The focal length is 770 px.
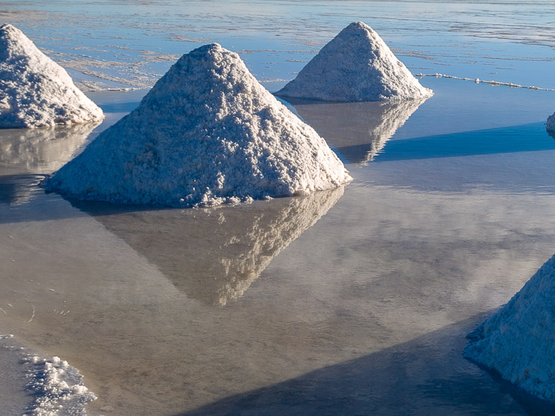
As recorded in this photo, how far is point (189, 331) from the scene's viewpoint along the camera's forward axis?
4512mm

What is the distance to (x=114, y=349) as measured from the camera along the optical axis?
4.37 meters

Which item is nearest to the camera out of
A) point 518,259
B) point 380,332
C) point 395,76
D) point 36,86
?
point 380,332

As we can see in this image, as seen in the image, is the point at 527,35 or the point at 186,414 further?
the point at 527,35

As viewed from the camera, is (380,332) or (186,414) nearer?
(186,414)

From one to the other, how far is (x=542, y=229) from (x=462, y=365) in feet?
8.20

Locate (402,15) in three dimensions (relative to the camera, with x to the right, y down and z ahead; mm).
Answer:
(8687, -13472, 52026)

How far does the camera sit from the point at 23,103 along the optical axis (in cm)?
1121

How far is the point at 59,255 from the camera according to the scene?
5899mm

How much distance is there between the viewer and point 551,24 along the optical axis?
39040 mm

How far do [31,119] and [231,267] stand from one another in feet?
21.5

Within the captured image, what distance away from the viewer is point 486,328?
13.4ft

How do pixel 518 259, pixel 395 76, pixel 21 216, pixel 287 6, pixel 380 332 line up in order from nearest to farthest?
pixel 380 332 → pixel 518 259 → pixel 21 216 → pixel 395 76 → pixel 287 6

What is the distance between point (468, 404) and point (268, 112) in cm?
450

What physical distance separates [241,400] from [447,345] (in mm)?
1134

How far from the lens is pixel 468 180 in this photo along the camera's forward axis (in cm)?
763

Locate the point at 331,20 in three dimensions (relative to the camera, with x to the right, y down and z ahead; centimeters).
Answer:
(314, -1094, 4409)

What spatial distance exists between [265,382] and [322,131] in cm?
711

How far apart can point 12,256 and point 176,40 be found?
75.0 feet

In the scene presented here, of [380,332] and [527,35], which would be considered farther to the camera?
[527,35]

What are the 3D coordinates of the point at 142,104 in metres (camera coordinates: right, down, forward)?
(-1.23, -1.00, 7.56)

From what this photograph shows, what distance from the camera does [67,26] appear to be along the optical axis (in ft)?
116

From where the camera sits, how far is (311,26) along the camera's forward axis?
3789 cm
